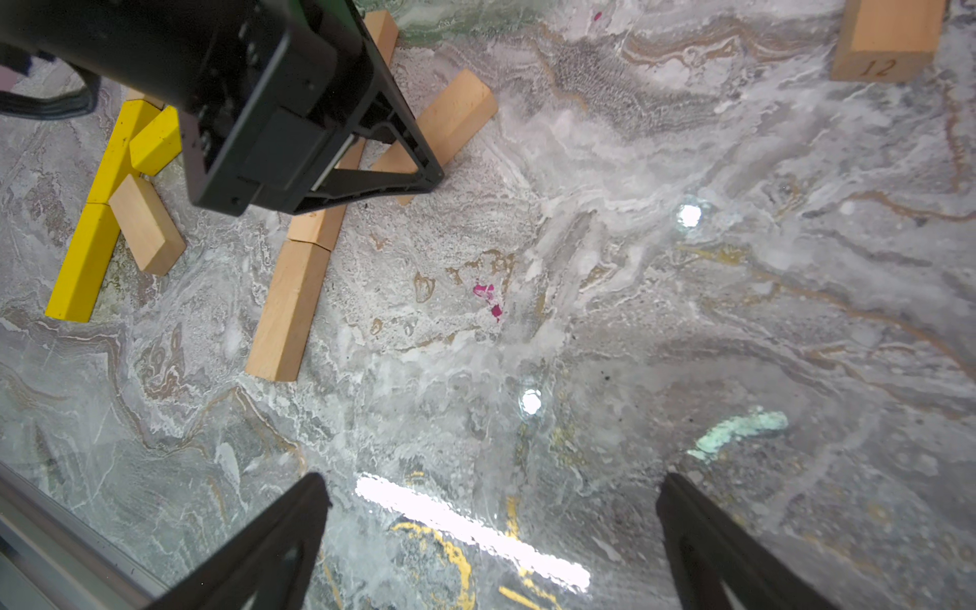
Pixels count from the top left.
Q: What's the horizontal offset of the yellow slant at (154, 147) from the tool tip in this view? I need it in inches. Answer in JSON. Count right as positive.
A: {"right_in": -10.7}
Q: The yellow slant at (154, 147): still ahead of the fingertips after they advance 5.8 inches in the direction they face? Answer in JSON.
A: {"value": true}
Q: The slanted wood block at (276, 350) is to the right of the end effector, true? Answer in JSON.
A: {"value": false}
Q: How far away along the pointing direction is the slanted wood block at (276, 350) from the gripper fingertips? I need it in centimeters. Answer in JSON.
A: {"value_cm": 9.6}
